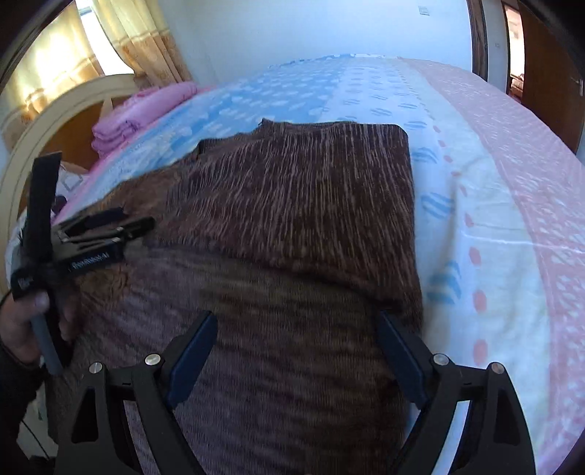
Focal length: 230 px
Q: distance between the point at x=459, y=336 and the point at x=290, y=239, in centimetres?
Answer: 11.9 cm
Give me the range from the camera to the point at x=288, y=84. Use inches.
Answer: Roughly 18.2 in.
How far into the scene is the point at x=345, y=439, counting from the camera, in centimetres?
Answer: Estimated at 7.4 cm.
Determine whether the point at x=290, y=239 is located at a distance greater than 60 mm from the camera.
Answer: Yep.
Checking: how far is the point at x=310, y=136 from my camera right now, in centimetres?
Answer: About 21.3 cm from the camera.
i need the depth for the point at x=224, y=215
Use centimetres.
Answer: Roughly 17.6 cm from the viewpoint.
